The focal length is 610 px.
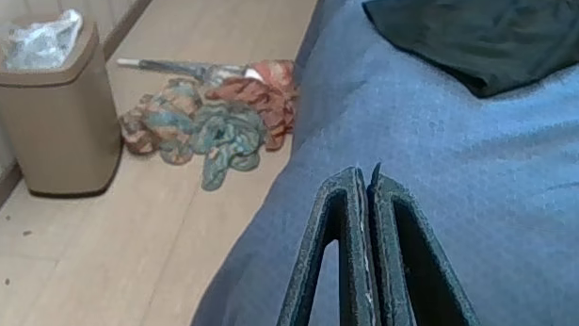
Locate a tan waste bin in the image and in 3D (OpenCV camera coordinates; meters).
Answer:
[51, 112], at (-0.454, -0.094, 1.192)

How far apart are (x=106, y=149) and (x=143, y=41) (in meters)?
0.601

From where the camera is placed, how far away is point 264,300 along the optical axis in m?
0.418

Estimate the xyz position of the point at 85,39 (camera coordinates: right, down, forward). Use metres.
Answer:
(-0.398, -0.239, 1.227)

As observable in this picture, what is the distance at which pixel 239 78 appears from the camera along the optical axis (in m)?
1.527

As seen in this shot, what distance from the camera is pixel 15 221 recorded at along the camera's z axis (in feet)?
4.253

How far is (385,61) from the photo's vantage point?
542 mm

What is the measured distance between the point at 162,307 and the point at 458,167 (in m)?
0.828

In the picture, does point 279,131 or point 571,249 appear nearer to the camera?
point 571,249

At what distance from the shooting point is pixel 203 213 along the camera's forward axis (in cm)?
129.2

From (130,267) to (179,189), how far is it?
220 mm

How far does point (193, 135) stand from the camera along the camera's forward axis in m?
1.417

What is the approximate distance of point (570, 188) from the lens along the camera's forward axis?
412mm

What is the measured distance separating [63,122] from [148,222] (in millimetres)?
258

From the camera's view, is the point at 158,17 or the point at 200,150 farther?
the point at 158,17

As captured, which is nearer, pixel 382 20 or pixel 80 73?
pixel 382 20

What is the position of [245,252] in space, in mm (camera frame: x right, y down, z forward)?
(-34, 68, 462)

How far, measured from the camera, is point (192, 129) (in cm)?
142.1

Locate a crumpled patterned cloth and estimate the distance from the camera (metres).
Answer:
[211,122], 1.414 metres
